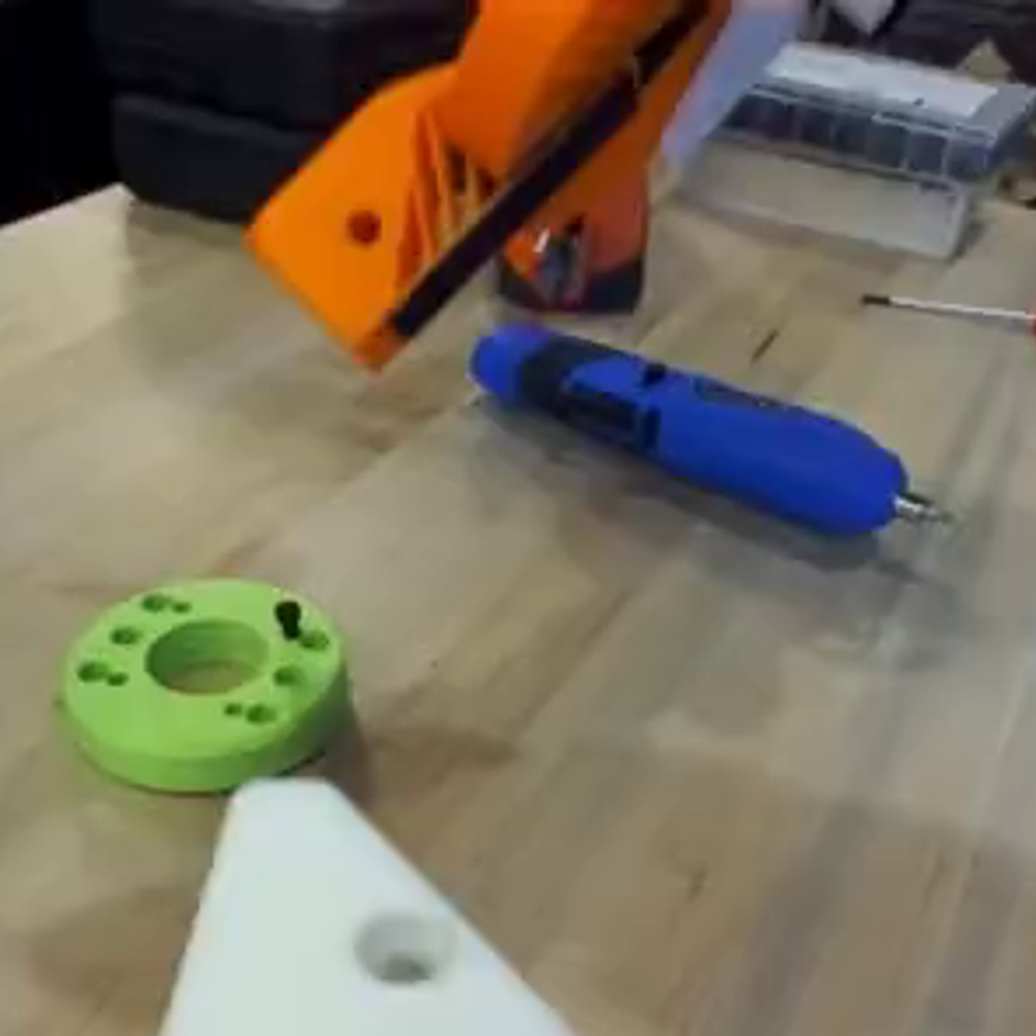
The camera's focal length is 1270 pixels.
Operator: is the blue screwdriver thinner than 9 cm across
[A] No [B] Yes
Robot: B
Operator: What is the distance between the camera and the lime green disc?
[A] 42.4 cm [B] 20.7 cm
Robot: A
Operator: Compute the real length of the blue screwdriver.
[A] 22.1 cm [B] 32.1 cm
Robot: A
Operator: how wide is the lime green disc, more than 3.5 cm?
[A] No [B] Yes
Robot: B
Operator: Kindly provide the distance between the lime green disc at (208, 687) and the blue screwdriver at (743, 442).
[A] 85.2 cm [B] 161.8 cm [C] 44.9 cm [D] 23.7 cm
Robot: D
